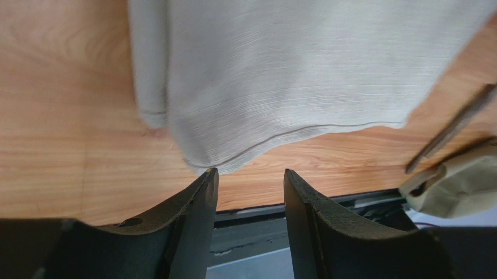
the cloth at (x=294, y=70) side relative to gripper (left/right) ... right
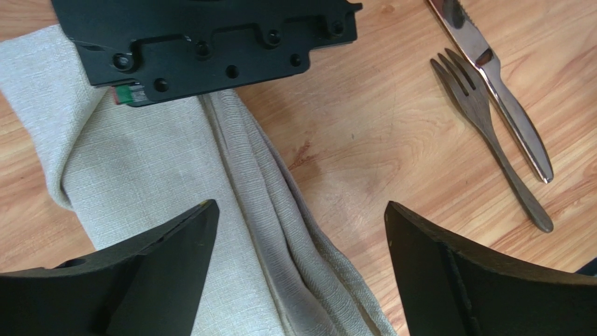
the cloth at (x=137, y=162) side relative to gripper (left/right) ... left
